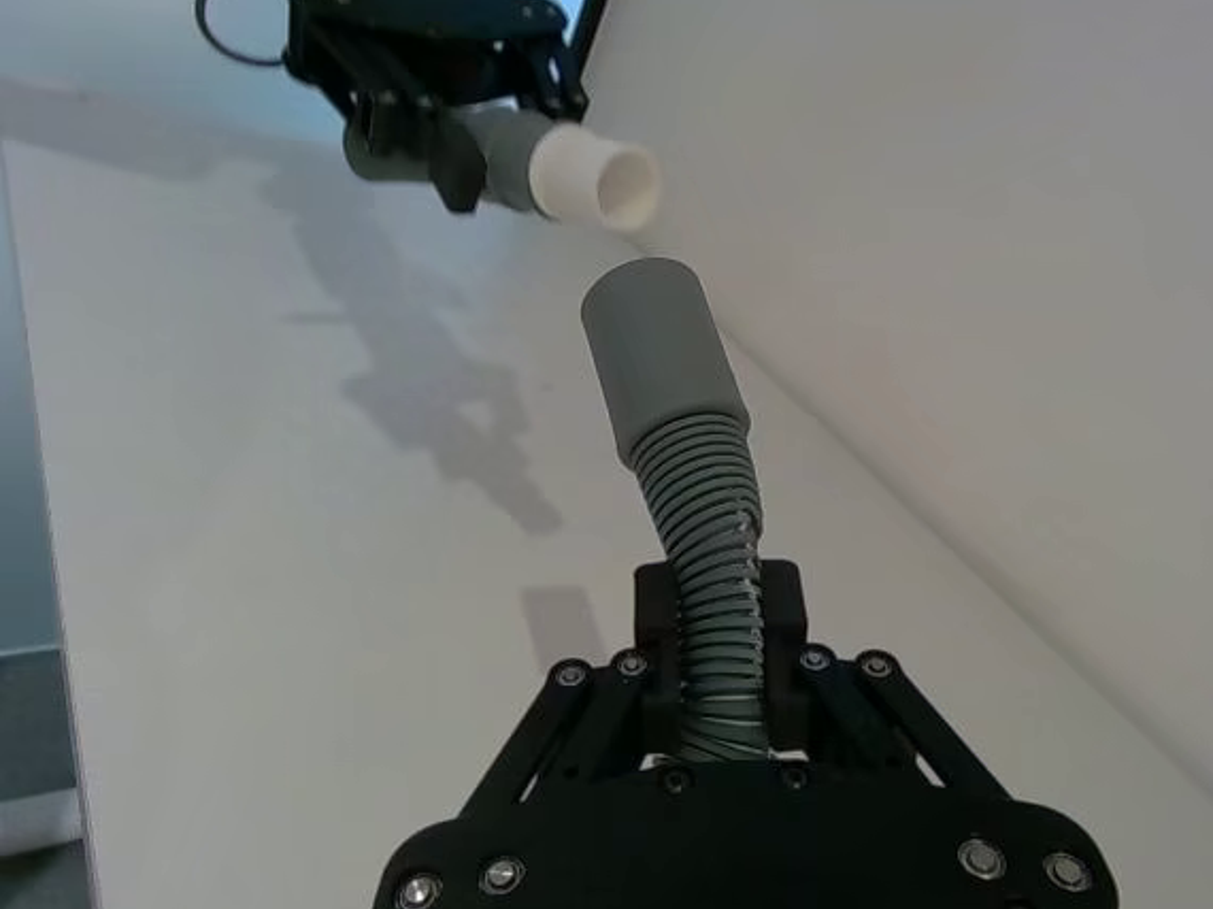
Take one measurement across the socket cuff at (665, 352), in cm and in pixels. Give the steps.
True size ≈ 2.8 cm
Edge pixels: (598, 376), (718, 334)
Apparent size = sqrt((718 - 598)^2 + (376 - 334)^2) = 127 px
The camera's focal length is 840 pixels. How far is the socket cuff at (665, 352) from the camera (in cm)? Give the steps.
Distance from the camera = focal length * true size / apparent size = 840 * 2.8 / 127 = 18.5 cm
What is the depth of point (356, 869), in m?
0.260
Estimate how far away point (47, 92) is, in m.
0.623
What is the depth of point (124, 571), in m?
0.320
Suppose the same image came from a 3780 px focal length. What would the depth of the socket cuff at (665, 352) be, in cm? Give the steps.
Distance from the camera = focal length * true size / apparent size = 3780 * 2.8 / 127 = 83.3 cm
